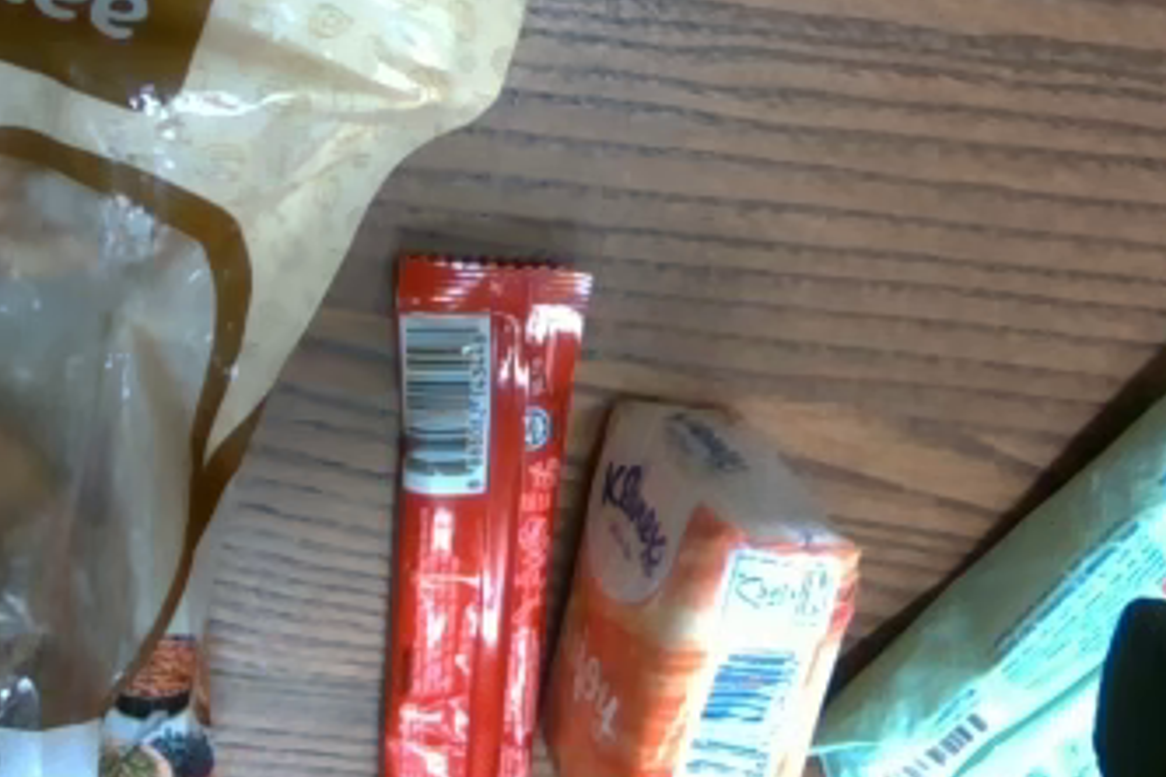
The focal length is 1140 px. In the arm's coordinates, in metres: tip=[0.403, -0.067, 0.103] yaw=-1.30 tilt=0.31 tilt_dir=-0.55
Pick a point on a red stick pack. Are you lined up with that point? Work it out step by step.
Red stick pack: at (484, 313)
Spot straight below the gripper: (343, 302)
Offset right in the image ~ 0.023 m
Offset up in the image ~ 0.000 m
Image right, in the arm's axes = (cos(yaw), sin(yaw)) = (cos(-1.30), sin(-1.30)) = (0.267, -0.964)
Image up, in the arm's axes = (-sin(yaw), cos(yaw)) = (0.964, 0.267)
Move = offset right * image right + offset up * image up = 0.023 * (0.267, -0.964) + 0.000 * (0.964, 0.267) = (0.006, -0.022) m
Goal = tip + move = (0.403, -0.067) + (0.006, -0.022) = (0.409, -0.089) m
Distance to move = sqrt(0.006**2 + (-0.022)**2) = 0.023 m
Lined up (within 0.02 m)? 0.023 >= 0.02, so no
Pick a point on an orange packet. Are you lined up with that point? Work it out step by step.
Orange packet: at (712, 593)
Spot straight below the gripper: (343, 302)
Offset right in the image ~ 0.049 m
Offset up in the image ~ -0.033 m
Image right, in the arm's axes = (cos(yaw), sin(yaw)) = (cos(-1.30), sin(-1.30)) = (0.267, -0.964)
Image up, in the arm's axes = (-sin(yaw), cos(yaw)) = (0.964, 0.267)
Move = offset right * image right + offset up * image up = 0.049 * (0.267, -0.964) + (-0.033) * (0.964, 0.267) = (-0.019, -0.056) m
Goal = tip + move = (0.403, -0.067) + (-0.019, -0.056) = (0.384, -0.123) m
Distance to move = sqrt((-0.019)**2 + (-0.056)**2) = 0.059 m
Lined up (within 0.02 m)? 0.059 >= 0.02, so no
